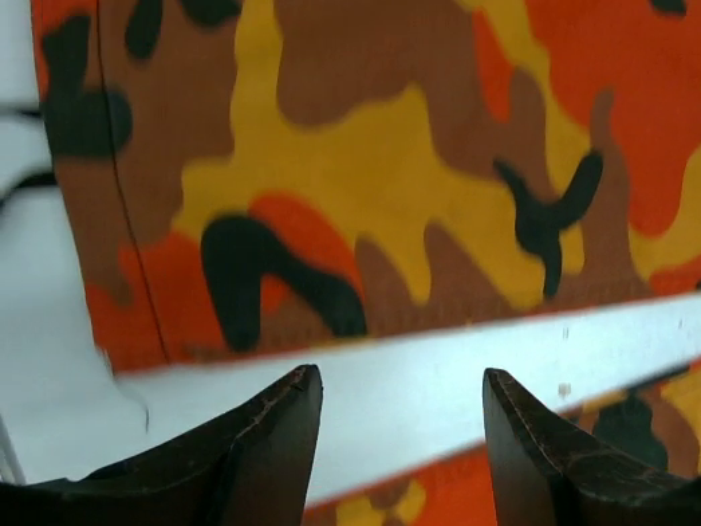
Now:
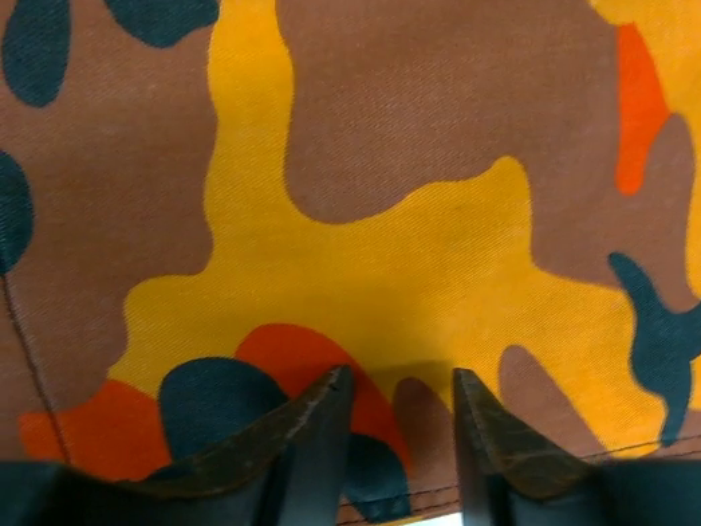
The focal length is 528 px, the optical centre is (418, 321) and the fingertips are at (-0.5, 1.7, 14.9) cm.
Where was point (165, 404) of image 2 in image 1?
[204, 245]
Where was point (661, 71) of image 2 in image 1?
[503, 40]
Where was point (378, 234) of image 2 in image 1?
[335, 136]
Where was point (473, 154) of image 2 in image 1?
[391, 88]
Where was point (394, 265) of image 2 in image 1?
[347, 157]
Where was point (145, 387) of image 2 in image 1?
[192, 233]
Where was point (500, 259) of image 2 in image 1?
[416, 157]
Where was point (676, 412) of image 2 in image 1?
[553, 273]
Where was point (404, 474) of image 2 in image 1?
[361, 303]
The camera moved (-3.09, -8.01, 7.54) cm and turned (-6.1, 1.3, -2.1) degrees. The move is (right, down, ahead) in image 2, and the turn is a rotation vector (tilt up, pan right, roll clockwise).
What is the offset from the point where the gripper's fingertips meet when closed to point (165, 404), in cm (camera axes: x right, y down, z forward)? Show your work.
In image 1: (204, 245)
Lens distortion: small
Without the rotation = (204, 245) rotated by (6.1, -1.3, 2.1) degrees = (189, 177)
Shift in y = 177 - 404 = -227 px
Pixels from centre = 177 - 321 = -144 px
Depth = (focal length * move down - pixels from centre * move ahead) / shift = (528 * (-8.01) - (-144) * 7.54) / (-227) = (-4229.28 - (-1085.76)) / (-227) = -3143.52 / (-227) = 13.8 cm
Right of the camera = (x - centre x) * depth / focal length = (165 - 418) * 13.8 / 528 = -6.6 cm
Down from the camera = (y - centre y) * depth / focal length = (404 - 321) * 13.8 / 528 = 2.2 cm
From the fingertips = (right, down, depth) - fingertips = (-6.6, 2.2, 13.8) - (-0.5, 1.7, 14.9) = (-6.1, 0.5, -1.1) cm
Between the fingers? no
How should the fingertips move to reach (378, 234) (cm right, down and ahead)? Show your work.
In image 1: (335, 136)
Lens distortion: small
Without the rotation = (335, 136) rotated by (6.1, -1.3, 2.1) degrees = (327, 66)
Shift in y = 66 - 234 = -168 px
Pixels from centre = 66 - 321 = -255 px
Depth = (focal length * move down - pixels from centre * move ahead) / shift = (528 * (-8.01) - (-255) * 7.54) / (-168) = (-4229.28 - (-1922.7)) / (-168) = -2306.58 / (-168) = 13.7 cm
Right of the camera = (x - centre x) * depth / focal length = (378 - 418) * 13.7 / 528 = -1.0 cm
Down from the camera = (y - centre y) * depth / focal length = (234 - 321) * 13.7 / 528 = -2.3 cm
From the fingertips = (right, down, depth) - fingertips = (-1.0, -2.3, 13.7) - (-0.5, 1.7, 14.9) = (-0.5, -4.0, -1.2) cm
Between the fingers? no
